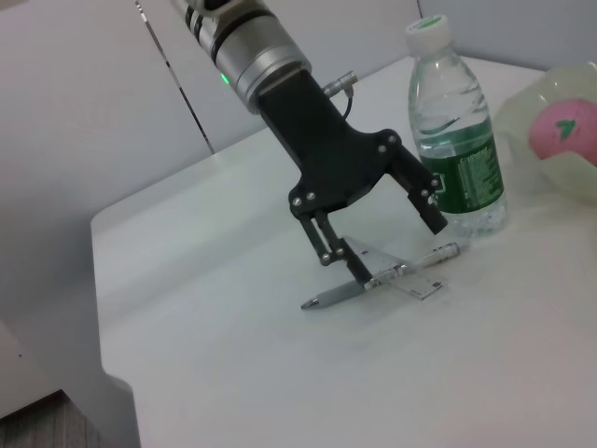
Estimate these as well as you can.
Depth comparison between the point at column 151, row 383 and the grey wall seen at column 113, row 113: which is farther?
the grey wall seen at column 113, row 113
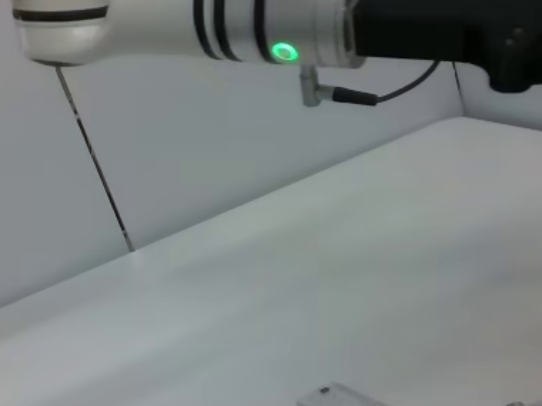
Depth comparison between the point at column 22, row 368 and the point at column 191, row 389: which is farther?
the point at column 22, row 368
